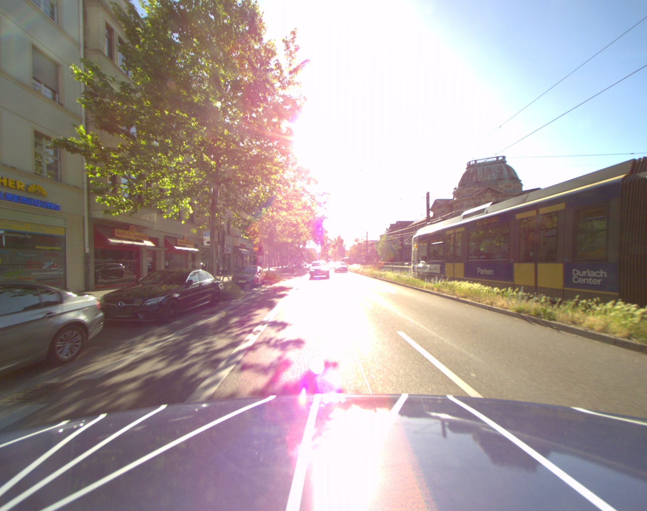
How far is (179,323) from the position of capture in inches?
293

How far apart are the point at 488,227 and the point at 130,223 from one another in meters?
17.4

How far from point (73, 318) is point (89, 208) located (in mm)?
11314

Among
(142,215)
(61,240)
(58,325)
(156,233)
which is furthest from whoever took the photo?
(156,233)

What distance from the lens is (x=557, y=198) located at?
6.60 meters

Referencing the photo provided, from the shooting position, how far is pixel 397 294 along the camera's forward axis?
1146cm

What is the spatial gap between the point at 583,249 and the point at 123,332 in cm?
1107

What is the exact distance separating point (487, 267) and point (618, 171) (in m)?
4.19

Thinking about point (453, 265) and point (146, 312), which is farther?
point (453, 265)

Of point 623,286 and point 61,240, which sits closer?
point 623,286

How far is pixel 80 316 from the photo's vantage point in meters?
4.45

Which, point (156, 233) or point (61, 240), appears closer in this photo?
point (61, 240)

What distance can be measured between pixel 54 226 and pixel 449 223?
1737 cm

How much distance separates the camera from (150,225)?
16007 millimetres

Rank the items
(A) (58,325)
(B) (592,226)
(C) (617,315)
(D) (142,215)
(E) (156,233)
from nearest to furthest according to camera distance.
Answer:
1. (A) (58,325)
2. (C) (617,315)
3. (B) (592,226)
4. (D) (142,215)
5. (E) (156,233)

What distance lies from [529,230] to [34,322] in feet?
40.0

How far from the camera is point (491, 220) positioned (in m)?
8.99

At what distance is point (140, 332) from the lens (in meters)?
6.39

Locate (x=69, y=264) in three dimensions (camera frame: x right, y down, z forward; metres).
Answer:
(-11.53, 0.41, 11.42)

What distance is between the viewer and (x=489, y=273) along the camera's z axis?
8969 mm

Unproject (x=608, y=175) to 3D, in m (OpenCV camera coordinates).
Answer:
(6.07, -1.69, 5.68)

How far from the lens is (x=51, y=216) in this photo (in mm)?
10676

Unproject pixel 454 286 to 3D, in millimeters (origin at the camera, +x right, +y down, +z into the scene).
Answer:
(5164, 1235, 10226)
